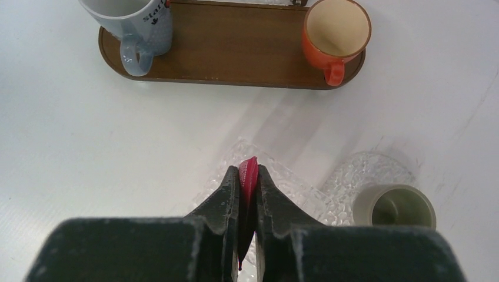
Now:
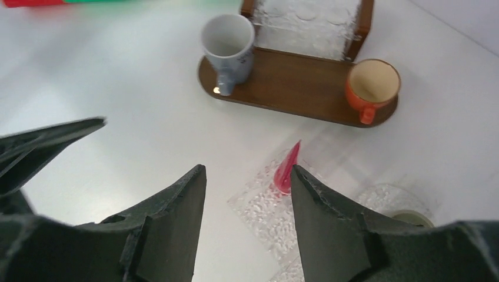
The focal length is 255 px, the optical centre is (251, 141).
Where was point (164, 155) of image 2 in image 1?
[79, 170]
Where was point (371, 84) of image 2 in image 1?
[334, 33]
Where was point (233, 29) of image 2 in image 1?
out of view
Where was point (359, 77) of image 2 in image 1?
[318, 25]
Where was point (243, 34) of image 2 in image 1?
out of view
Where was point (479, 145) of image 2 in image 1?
[454, 89]
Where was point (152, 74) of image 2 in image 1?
[33, 58]
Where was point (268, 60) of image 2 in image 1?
[196, 16]
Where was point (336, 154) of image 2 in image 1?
[301, 127]
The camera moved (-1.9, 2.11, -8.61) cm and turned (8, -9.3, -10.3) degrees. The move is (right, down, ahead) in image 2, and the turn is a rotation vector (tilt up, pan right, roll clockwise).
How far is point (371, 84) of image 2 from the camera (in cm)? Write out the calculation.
Same point in image 1: (334, 33)
Lens distortion: small
Without the rotation = (334, 33) rotated by (-8, 9.3, 10.3) degrees = (393, 87)
Parallax in x = 393 − 371 = 22 px
Pixels from centre = 393 − 251 = 142 px
Depth = (focal length × move right − pixels from centre × move ahead) ÷ parallax = (255 × (-1.9) − 142 × (-8.61)) ÷ 22 = (-484.5 − (-1222.62)) ÷ 22 = 738.12 ÷ 22 = 33.6 cm
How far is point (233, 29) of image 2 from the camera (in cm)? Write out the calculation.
Same point in image 1: out of view, so can't triangulate
Depth by eye ≈ 33.8 cm
